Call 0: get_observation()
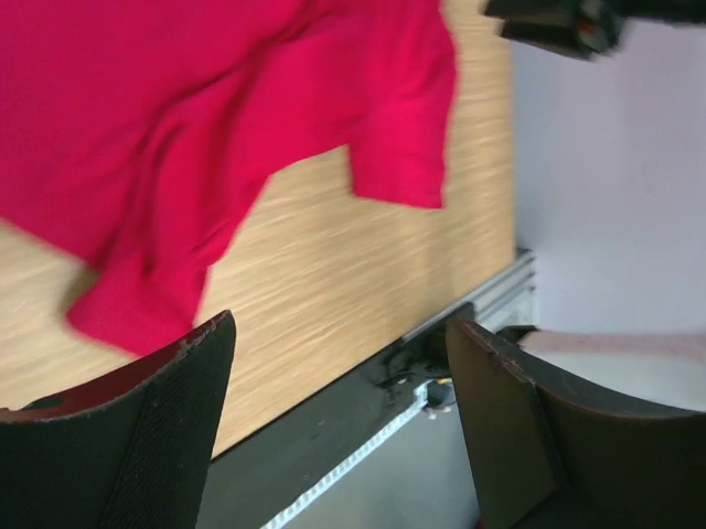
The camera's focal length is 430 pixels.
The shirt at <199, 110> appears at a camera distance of 33.5 cm.
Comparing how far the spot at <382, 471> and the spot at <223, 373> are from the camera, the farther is the spot at <382, 471>.
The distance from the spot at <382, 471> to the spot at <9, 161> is 53.2 cm.
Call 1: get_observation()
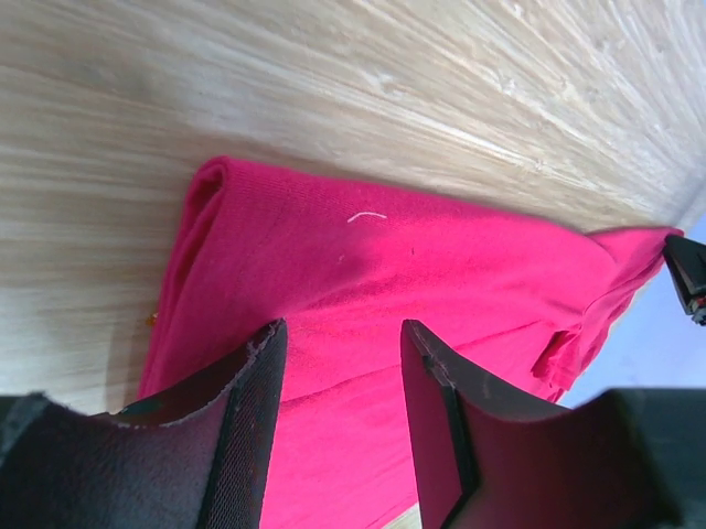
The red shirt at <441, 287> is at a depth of 20.4 cm.
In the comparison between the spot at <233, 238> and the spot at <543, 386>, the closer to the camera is the spot at <233, 238>.
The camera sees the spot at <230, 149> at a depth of 10.4 cm.
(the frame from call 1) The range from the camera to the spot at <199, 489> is 6.4 cm.
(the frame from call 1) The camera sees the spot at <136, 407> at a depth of 7.3 cm.
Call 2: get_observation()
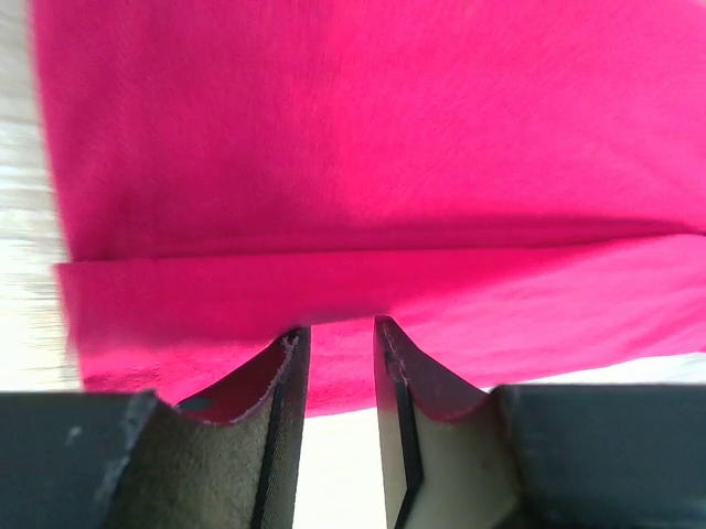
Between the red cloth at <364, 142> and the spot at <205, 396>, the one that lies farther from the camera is the red cloth at <364, 142>.
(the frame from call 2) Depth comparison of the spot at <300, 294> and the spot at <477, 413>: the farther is the spot at <300, 294>.
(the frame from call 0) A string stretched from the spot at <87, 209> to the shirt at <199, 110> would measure 11.1 cm.
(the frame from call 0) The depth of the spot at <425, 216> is 56.6 cm.
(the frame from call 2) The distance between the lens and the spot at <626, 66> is 14.4 cm.
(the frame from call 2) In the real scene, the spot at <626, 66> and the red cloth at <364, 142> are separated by 9.5 cm, point to point.
